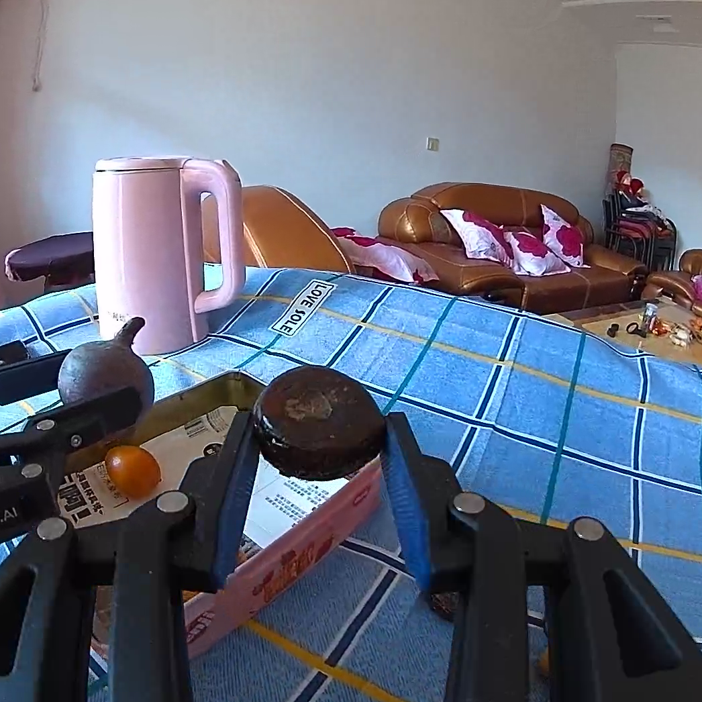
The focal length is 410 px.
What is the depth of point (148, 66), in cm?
182.7
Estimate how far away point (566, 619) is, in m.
0.046
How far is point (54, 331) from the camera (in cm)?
44.2
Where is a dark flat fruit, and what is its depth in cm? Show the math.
Position in the image: (319, 432)
Endpoints: (263, 457), (368, 392)
Size in the image = √((368 - 263)² + (457 - 392)²) = 123 px
Real size ≈ 3.4 cm
Depth = focal length · real size / size in the image = 410 · 3.4 / 123 = 11.3 cm
